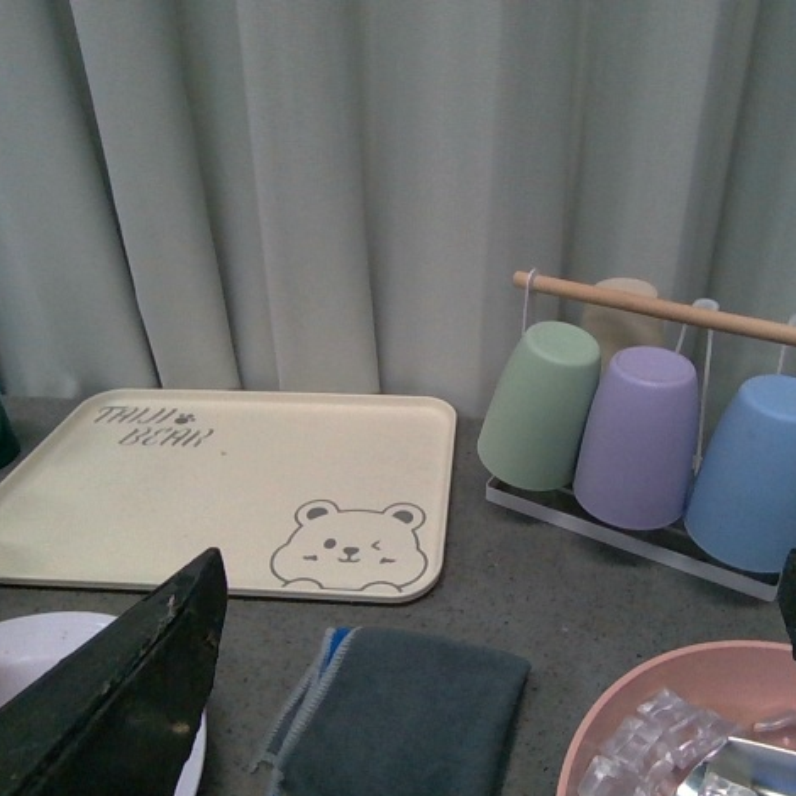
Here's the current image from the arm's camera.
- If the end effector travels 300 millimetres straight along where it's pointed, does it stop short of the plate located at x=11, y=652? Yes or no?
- no
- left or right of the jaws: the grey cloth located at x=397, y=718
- left
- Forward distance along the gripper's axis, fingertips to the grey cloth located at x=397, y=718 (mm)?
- around 162 millimetres
